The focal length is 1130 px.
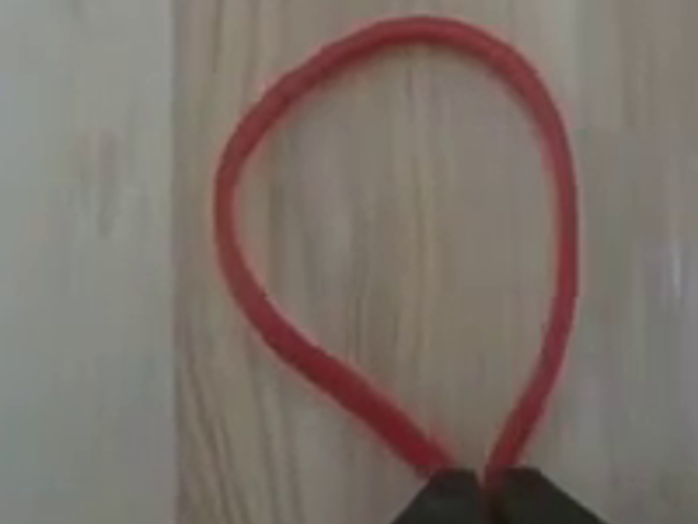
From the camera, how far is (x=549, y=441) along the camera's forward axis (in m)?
0.11

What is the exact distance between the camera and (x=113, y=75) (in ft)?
0.41

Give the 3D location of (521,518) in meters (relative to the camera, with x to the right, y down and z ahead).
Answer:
(0.014, 0.021, 0.092)

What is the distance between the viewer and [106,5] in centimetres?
12.6

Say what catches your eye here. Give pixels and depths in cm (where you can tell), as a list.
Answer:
- narrow waist [507,452]: 10.8 cm
- red band [567,207]

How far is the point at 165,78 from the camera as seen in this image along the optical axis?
12.3cm

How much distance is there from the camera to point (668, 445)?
107 mm

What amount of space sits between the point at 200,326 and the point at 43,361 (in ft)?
0.06

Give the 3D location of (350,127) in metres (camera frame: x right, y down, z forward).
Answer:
(0.000, -0.014, 0.118)

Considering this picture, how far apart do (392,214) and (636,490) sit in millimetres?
36

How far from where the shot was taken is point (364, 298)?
4.50 inches

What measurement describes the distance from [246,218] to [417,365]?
23 millimetres

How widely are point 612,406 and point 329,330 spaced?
2.9 centimetres

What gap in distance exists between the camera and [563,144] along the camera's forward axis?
0.375 ft

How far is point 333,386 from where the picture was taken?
0.11m
